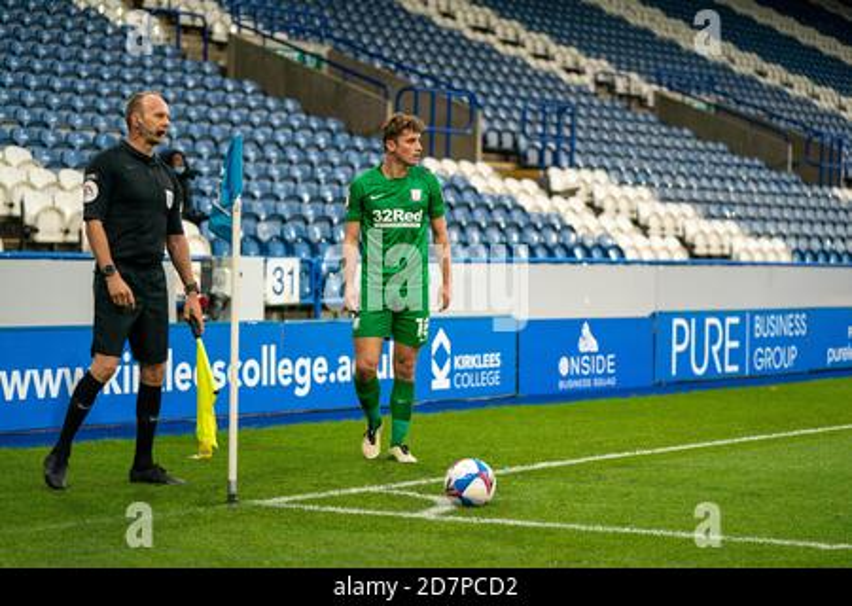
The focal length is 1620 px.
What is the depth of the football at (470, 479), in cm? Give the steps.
Endpoints: (443, 483), (496, 483)
Real size ≈ 28.6 cm
Apparent size = 496 - 443 = 53 px
Distance = focal length × real size / apparent size = 1620 × 28.6 / 53 = 874.2 cm
